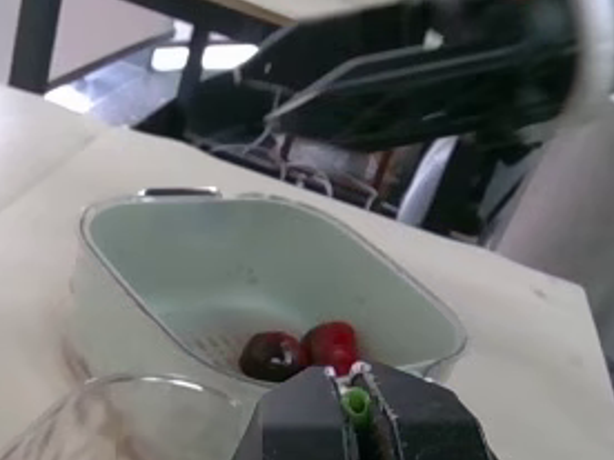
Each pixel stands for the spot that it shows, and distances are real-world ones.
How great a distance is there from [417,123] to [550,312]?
0.417 meters

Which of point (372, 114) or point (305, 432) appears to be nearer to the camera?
point (305, 432)

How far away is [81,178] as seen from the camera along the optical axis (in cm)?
62.3

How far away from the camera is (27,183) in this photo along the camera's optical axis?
58.9cm

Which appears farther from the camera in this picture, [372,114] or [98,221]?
[98,221]

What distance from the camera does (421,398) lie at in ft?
0.262

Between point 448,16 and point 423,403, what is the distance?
0.228m

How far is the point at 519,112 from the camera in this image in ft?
0.924

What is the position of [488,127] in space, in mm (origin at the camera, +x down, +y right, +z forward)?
(-31, 57, 282)

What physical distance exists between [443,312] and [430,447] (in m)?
0.362

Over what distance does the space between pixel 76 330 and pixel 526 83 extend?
22.5 cm

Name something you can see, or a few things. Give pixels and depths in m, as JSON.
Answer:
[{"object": "stem", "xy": [357, 396], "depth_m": 0.082}]

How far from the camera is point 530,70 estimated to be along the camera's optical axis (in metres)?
0.275

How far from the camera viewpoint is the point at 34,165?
620mm

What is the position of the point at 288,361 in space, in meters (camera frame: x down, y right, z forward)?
(0.060, -0.008, 0.398)

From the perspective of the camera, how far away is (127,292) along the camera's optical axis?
0.341 meters

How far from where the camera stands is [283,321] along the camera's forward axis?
465 millimetres

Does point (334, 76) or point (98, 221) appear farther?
point (98, 221)
